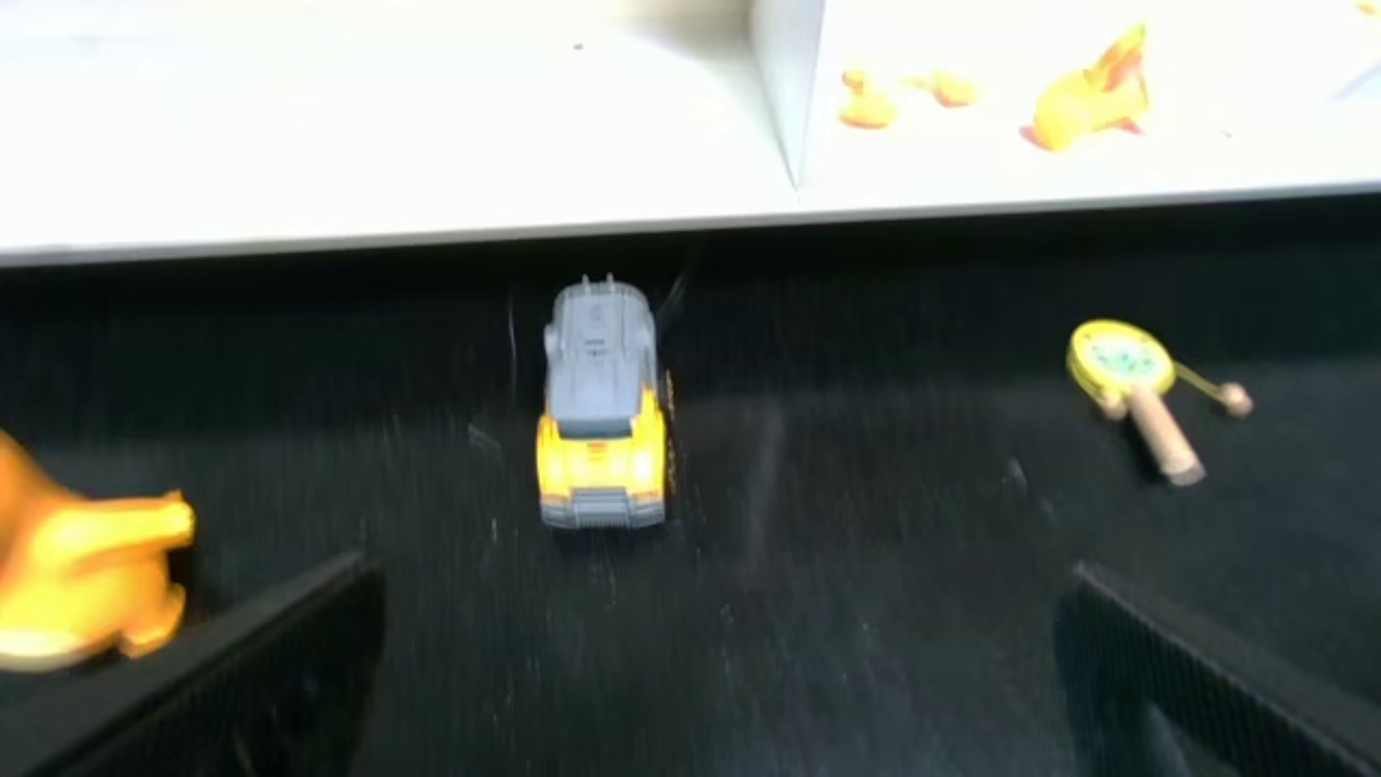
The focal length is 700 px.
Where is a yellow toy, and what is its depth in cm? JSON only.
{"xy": [1090, 100], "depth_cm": 35.7}
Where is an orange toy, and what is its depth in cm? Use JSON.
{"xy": [89, 594], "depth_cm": 27.1}
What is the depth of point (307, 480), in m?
0.353
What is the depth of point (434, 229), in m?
0.347
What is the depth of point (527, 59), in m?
0.435
